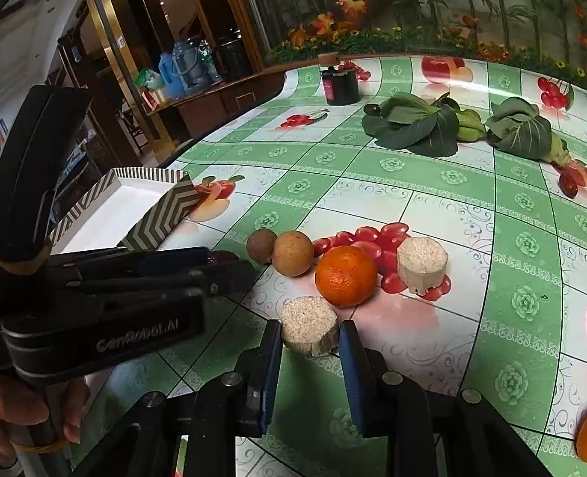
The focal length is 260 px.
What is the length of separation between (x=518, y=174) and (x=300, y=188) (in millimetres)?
216

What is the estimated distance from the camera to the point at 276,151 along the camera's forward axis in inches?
12.15

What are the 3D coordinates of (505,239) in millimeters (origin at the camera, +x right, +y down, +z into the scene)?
(145, -3, 138)

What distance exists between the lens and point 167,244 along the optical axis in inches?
9.31

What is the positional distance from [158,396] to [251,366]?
35 millimetres

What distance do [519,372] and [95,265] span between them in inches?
9.35

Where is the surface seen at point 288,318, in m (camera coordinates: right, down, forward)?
(-0.003, 0.037, 0.118)

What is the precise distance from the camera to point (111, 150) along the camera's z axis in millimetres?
2873

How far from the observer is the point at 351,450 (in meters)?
0.09

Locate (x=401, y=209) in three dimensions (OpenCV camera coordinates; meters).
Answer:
(0.080, -0.022, 0.183)

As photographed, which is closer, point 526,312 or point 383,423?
point 383,423

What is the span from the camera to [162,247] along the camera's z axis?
236 mm

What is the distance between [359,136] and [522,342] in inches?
10.43

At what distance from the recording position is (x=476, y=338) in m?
0.10

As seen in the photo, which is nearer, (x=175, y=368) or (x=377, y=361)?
(x=377, y=361)

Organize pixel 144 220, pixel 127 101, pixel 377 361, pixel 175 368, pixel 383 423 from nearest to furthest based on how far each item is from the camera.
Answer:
pixel 383 423
pixel 377 361
pixel 175 368
pixel 144 220
pixel 127 101

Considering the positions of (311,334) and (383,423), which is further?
(311,334)

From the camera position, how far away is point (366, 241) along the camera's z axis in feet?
0.56

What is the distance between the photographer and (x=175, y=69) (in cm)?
123.4

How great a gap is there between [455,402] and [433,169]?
0.20m

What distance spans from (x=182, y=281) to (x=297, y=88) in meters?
0.55

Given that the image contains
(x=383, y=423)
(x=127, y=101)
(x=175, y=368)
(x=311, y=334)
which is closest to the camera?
(x=383, y=423)

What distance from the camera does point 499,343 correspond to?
0.10 meters
